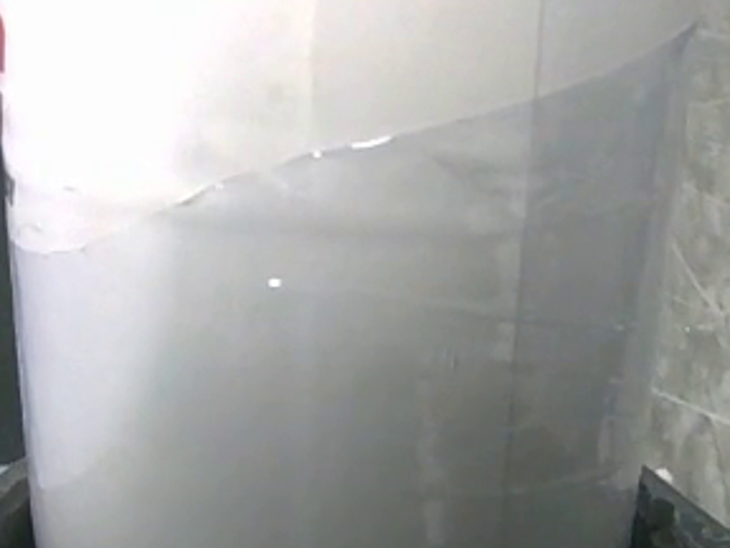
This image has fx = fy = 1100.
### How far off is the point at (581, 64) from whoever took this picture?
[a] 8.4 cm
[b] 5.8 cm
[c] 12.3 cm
[a] 8.4 cm

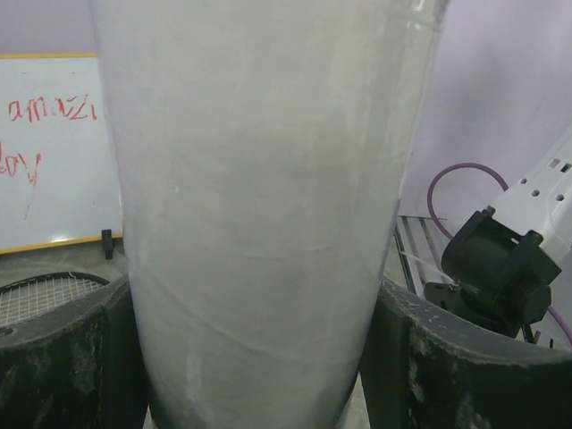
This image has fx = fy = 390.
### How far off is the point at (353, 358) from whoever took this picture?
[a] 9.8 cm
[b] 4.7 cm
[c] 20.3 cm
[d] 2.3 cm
[a] 9.8 cm

